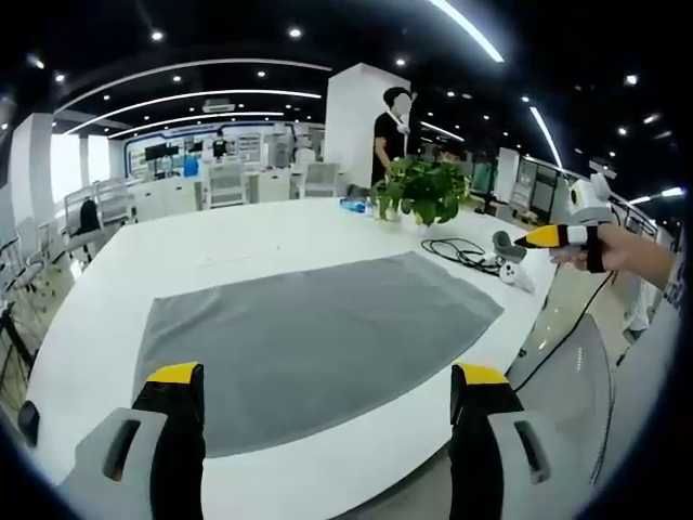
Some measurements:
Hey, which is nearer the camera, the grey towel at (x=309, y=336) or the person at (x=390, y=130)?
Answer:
the grey towel
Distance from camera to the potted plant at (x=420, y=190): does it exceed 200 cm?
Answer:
no
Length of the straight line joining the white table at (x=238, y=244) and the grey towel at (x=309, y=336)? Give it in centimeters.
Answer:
42.7 cm
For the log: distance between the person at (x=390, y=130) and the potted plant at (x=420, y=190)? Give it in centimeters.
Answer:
115.4 cm
